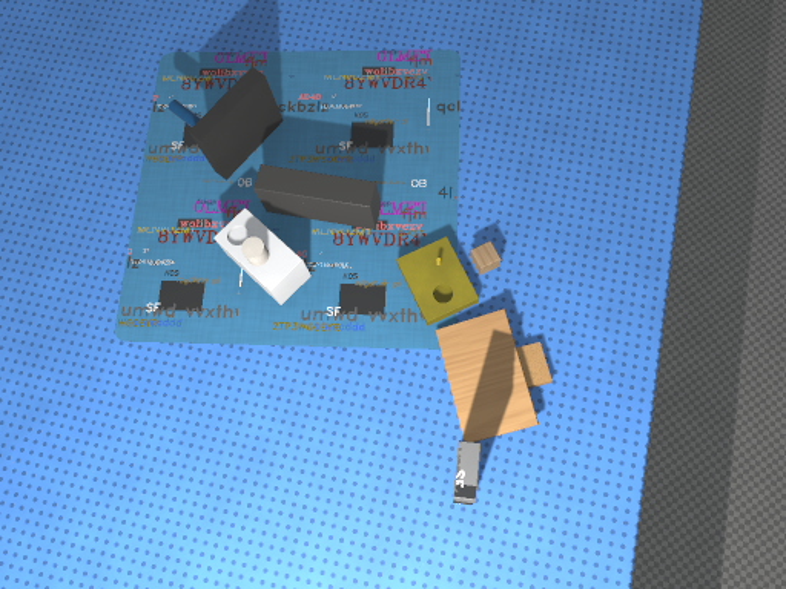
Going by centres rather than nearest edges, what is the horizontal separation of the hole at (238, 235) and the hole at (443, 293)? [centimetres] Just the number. 23
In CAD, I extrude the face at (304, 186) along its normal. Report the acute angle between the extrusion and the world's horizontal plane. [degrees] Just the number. 90
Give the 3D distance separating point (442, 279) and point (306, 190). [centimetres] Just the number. 18
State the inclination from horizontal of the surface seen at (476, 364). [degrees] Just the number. 14
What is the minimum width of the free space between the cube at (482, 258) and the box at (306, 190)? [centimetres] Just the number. 11
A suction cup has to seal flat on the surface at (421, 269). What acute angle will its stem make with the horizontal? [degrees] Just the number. 90
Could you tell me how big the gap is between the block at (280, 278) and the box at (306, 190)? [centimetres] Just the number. 2
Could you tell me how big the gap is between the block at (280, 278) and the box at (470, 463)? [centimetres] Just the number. 26
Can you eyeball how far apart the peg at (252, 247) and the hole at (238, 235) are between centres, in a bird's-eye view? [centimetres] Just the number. 3
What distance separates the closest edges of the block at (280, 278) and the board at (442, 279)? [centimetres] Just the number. 10
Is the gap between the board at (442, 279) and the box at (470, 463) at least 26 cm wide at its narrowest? No
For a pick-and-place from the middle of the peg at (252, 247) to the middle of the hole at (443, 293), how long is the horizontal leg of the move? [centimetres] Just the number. 20
